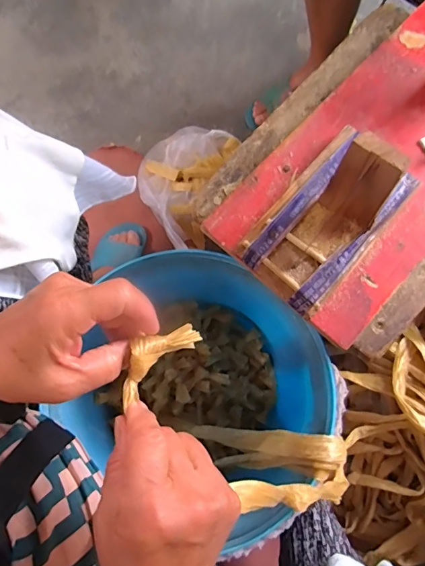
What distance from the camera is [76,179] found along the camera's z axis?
0.51 m

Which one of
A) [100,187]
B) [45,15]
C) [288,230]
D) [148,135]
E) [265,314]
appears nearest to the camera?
[288,230]

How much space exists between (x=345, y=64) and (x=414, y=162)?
0.13 m

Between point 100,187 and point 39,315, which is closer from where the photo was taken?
point 39,315

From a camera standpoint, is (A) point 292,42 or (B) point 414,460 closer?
(B) point 414,460

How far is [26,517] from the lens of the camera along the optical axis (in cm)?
29.8

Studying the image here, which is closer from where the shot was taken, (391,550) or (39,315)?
(39,315)

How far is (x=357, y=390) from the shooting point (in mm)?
674

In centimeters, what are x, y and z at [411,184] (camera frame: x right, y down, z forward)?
(17.7, -8.8, 35.9)

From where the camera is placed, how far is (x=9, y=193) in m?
0.40

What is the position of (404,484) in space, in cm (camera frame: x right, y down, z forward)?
(30.2, 31.7, 63.7)

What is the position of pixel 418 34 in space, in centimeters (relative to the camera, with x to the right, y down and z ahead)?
(21.6, -26.1, 42.0)

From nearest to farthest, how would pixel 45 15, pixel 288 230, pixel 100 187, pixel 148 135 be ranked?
pixel 288 230, pixel 100 187, pixel 148 135, pixel 45 15

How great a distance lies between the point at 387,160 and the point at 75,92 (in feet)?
2.75

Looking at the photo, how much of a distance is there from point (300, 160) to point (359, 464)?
0.52 meters

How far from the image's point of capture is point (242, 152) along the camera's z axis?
39.5 centimetres

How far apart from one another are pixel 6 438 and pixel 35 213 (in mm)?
225

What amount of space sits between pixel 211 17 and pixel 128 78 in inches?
10.42

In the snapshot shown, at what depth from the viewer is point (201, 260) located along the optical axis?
45.3cm

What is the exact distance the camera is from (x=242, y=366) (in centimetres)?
66.1

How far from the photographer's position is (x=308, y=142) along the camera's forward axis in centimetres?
38.9

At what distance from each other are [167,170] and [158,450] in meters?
0.65

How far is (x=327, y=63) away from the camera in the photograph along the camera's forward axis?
42.5 cm
